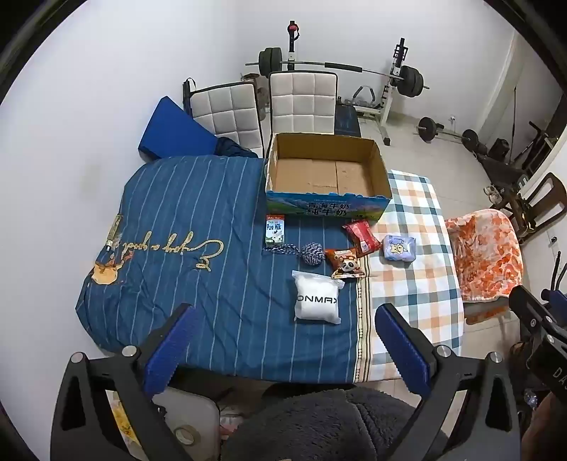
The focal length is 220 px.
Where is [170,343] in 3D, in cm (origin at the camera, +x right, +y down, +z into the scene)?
(-5.5, 4.8, 8.4)

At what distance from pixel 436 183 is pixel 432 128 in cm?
69.5

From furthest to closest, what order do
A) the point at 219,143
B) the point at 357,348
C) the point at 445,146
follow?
1. the point at 445,146
2. the point at 219,143
3. the point at 357,348

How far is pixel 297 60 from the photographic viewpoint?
1515mm

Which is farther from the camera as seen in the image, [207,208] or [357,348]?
[207,208]

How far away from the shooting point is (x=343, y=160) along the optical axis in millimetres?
689

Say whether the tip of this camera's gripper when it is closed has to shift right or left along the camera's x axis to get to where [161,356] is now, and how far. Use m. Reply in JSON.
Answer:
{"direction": "left", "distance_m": 0.055}

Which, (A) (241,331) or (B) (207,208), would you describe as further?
(B) (207,208)

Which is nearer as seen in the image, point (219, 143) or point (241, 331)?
point (241, 331)

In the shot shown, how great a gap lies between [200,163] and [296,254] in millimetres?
468

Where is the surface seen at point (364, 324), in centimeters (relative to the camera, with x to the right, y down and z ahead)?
(18.5, 19.6, 46.5)

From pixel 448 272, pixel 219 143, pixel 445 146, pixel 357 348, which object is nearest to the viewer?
pixel 357 348

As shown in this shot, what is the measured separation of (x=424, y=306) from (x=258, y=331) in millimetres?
432

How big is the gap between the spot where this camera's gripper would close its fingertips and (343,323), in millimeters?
395

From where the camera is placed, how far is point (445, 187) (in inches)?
62.27

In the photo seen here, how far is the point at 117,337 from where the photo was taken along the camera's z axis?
0.414m

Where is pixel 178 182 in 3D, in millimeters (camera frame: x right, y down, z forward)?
(-360, -196, 633)

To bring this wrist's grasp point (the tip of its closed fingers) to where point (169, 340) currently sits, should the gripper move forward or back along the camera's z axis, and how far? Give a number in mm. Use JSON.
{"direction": "back", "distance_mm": 47}

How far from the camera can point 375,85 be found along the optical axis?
5.399 feet

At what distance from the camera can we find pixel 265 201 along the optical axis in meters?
0.622

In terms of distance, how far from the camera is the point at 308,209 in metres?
0.561

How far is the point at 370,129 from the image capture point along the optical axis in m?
1.925

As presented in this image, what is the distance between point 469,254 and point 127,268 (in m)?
1.189

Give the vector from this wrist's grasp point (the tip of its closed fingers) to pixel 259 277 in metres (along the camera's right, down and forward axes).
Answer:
(-0.065, 0.053, 0.388)

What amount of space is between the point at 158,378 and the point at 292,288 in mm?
446

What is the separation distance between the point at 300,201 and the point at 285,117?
0.896 meters

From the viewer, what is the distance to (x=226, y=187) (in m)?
0.645
